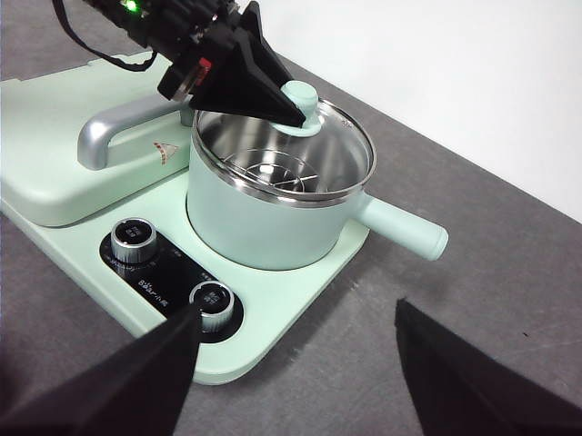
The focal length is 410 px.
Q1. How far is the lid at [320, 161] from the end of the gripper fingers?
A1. Close to 0.294 m.

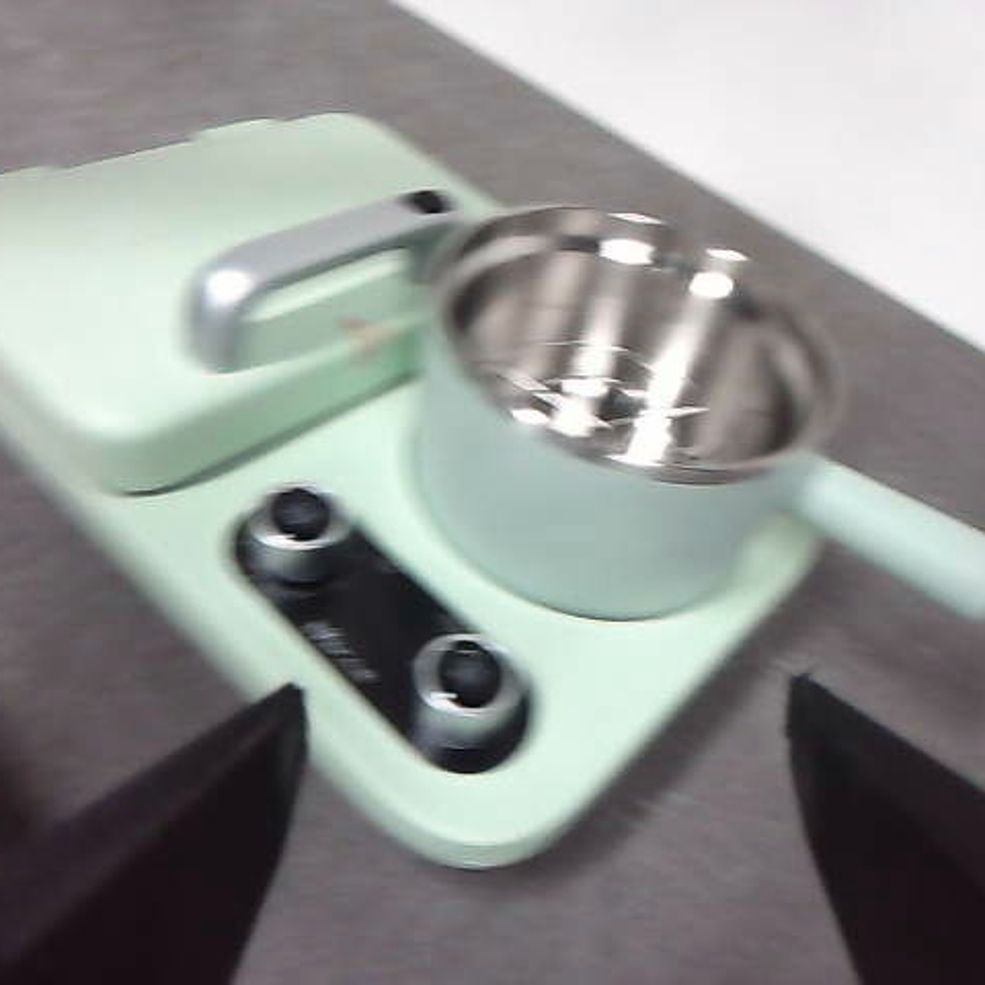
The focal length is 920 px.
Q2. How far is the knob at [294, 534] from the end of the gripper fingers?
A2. Close to 0.222 m.

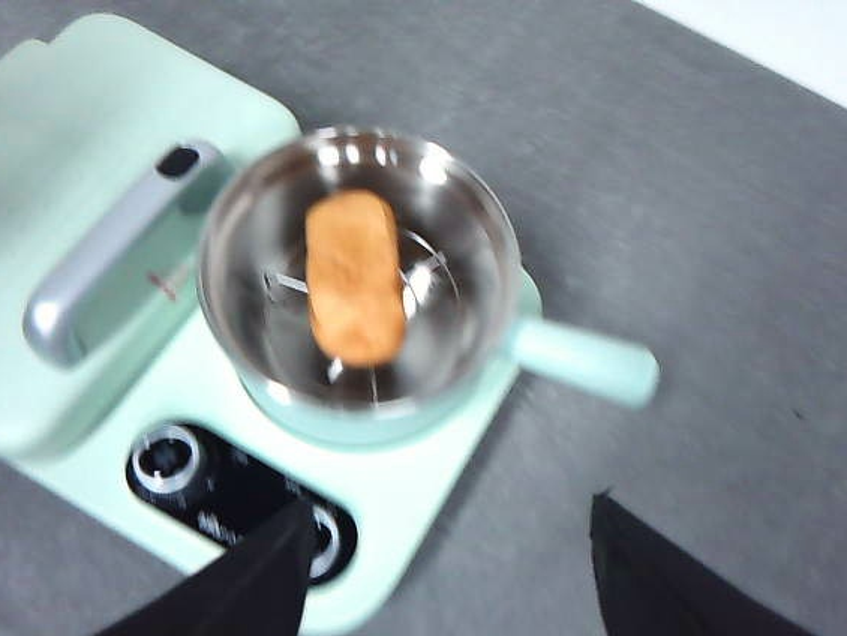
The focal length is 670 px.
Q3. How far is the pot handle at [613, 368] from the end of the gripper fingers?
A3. Close to 0.242 m.

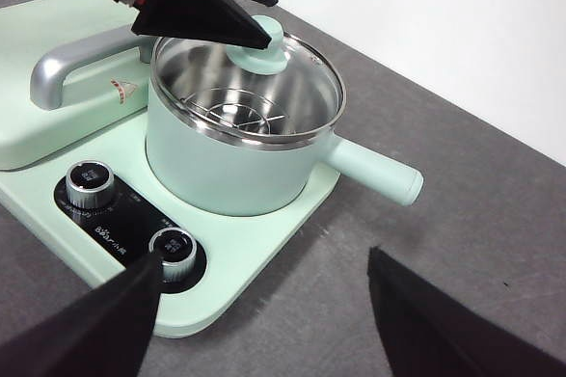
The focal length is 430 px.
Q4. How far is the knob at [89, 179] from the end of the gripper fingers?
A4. Close to 0.239 m.

